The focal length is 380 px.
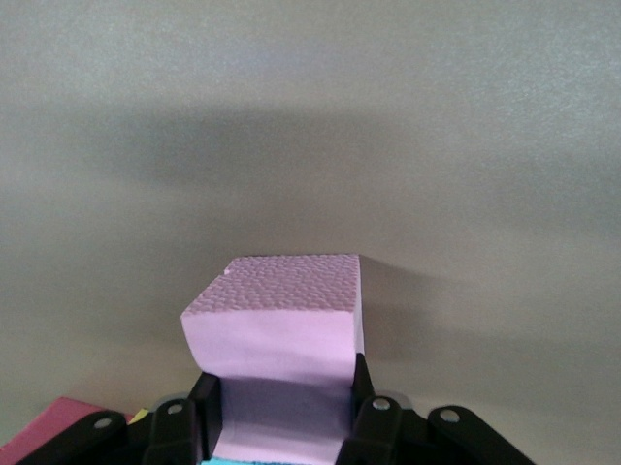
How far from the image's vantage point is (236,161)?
0.17 m

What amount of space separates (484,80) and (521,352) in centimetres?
12.0

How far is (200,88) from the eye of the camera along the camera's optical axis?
163mm

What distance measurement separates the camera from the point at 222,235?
0.18 meters

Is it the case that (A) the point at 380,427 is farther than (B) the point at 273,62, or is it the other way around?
(B) the point at 273,62

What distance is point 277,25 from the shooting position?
0.489 feet

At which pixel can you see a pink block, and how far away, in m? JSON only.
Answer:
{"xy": [281, 329], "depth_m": 0.121}

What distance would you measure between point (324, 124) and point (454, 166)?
56 mm

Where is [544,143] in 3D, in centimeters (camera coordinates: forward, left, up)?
(14.3, -8.9, 3.5)

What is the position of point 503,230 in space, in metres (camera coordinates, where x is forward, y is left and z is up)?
(0.156, -0.080, 0.002)

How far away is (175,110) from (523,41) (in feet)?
0.47

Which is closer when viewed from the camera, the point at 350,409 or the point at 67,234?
the point at 350,409

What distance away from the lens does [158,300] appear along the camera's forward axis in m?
0.20

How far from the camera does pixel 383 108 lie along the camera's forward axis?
15.1 centimetres

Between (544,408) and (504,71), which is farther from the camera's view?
(544,408)

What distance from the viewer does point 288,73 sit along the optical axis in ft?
0.50

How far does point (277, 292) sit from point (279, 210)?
49mm

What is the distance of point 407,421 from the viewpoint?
0.368ft
